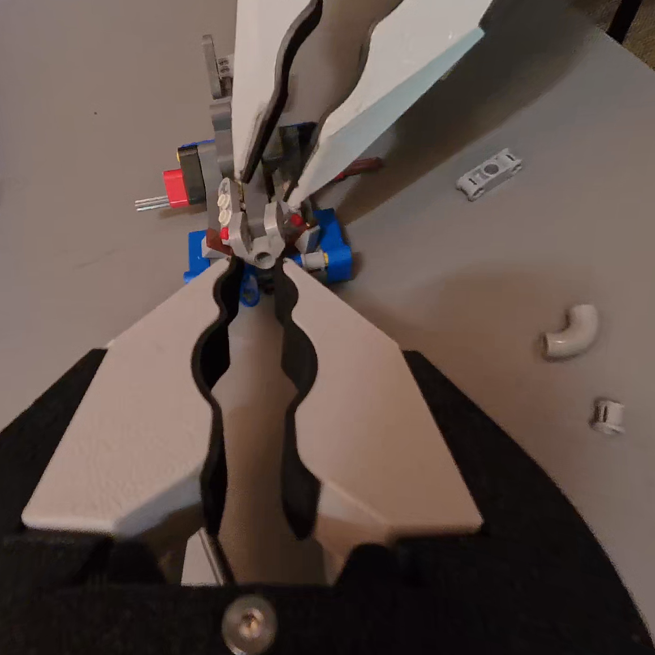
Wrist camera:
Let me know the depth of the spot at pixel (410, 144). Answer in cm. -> Around 19.4 cm.
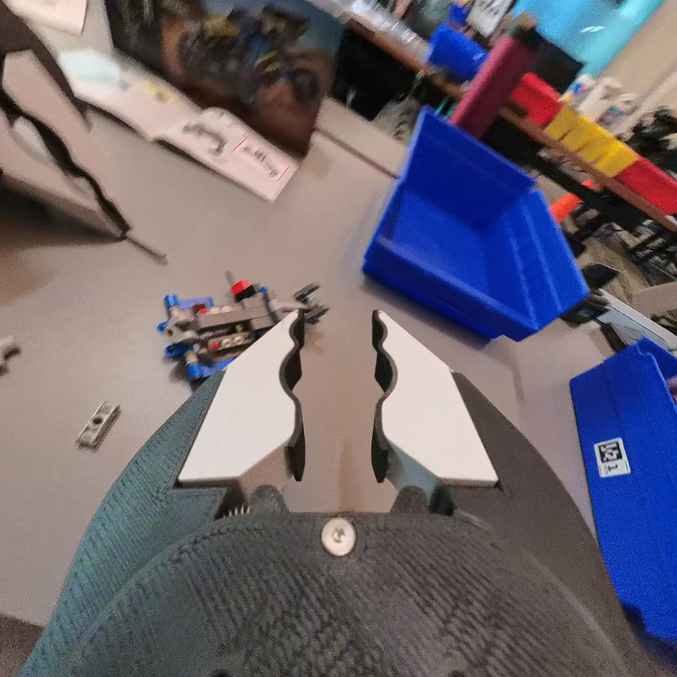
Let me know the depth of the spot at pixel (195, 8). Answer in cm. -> Around 30.5 cm.
